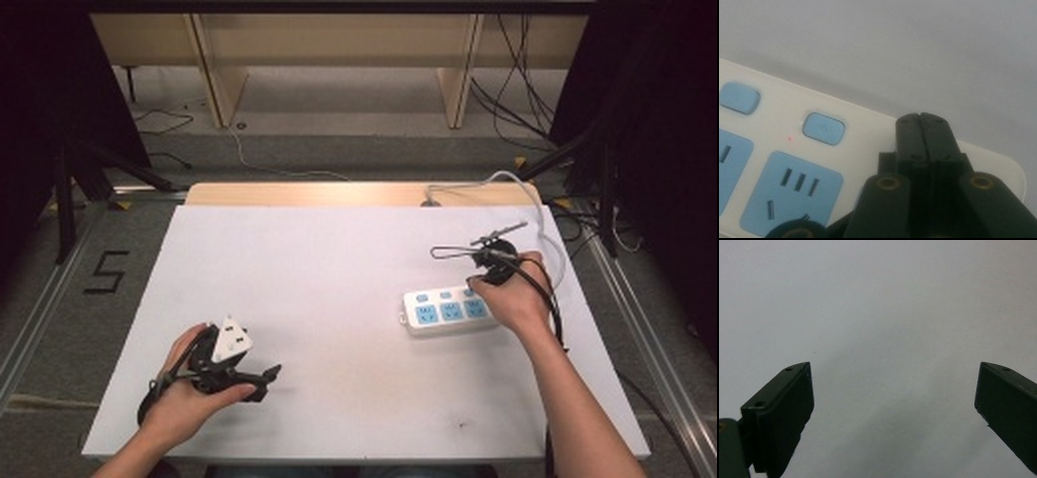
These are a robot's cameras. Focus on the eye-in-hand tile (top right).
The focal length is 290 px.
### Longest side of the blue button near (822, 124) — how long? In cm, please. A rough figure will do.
2cm

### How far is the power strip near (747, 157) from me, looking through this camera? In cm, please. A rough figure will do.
12cm

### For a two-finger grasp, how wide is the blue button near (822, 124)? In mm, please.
12mm

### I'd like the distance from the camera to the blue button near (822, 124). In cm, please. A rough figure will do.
13cm

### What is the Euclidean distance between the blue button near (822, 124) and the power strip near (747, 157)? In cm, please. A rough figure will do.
4cm

